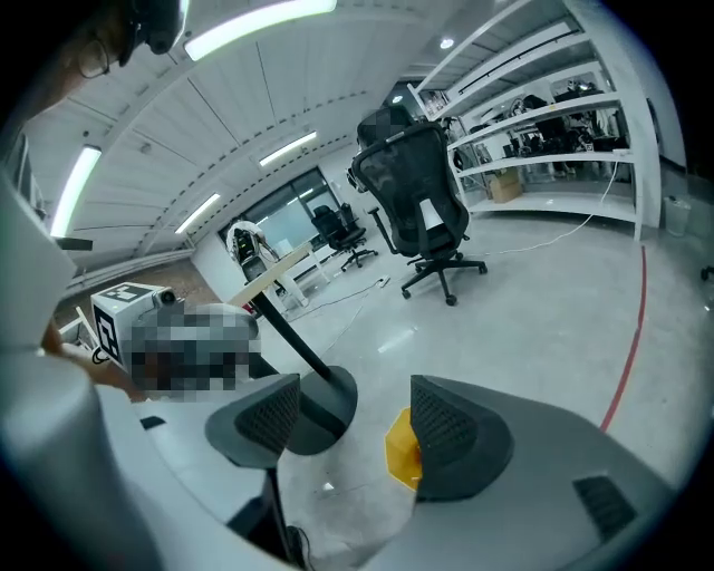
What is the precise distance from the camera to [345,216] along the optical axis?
13.347 ft

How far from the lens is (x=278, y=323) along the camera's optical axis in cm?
84.3

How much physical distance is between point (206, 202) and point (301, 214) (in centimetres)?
277.5

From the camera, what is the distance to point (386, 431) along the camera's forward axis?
0.602 meters

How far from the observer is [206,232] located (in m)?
4.037

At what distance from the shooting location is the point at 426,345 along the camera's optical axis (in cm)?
89.1

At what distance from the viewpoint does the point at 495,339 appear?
0.667 m

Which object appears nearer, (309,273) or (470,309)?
(470,309)

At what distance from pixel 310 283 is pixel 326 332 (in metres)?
2.250

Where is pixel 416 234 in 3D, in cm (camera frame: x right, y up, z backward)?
(39.3, 35.5, -96.0)

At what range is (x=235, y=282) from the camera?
469.8cm

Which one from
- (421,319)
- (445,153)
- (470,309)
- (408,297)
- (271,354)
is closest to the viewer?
(445,153)

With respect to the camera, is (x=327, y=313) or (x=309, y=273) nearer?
(x=327, y=313)

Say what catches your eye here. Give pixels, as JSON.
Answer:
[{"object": "yellow bin", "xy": [401, 453]}]

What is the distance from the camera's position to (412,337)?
1.001 m

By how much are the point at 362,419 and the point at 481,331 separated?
2.457 ft

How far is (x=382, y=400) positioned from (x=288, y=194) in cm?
562.8

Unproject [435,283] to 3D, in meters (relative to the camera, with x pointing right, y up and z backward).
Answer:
(0.696, 0.078, -1.321)
